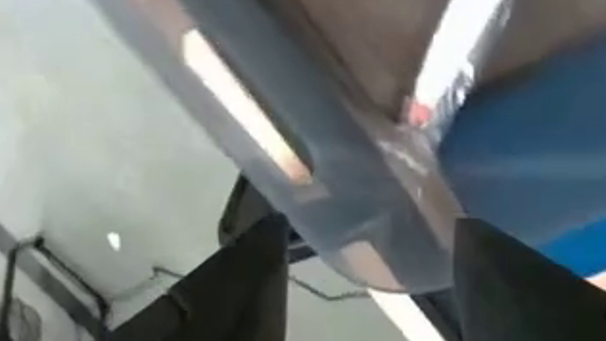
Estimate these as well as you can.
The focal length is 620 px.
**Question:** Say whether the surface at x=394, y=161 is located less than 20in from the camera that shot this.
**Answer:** yes

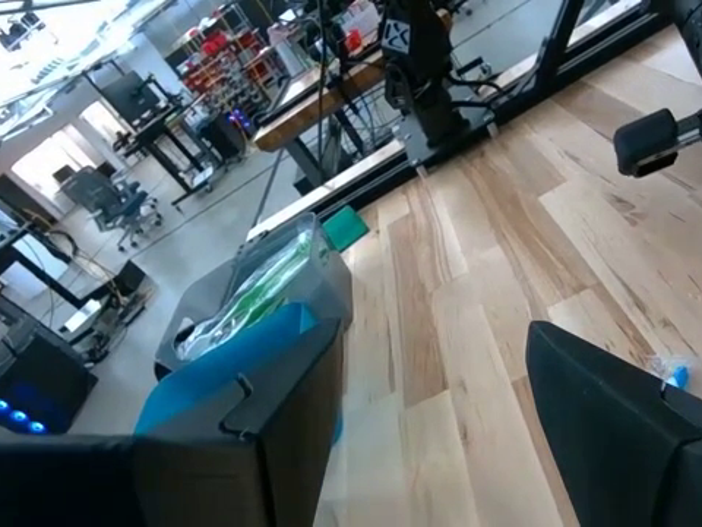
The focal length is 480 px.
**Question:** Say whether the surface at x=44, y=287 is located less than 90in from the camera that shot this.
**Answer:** no

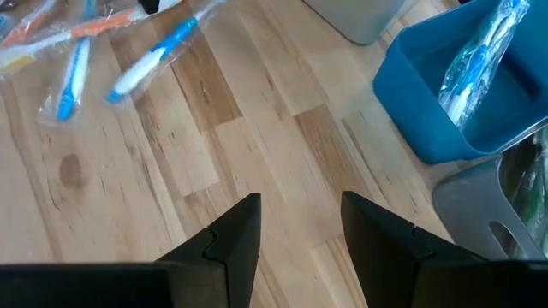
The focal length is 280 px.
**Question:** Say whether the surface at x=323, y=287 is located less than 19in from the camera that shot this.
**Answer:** yes

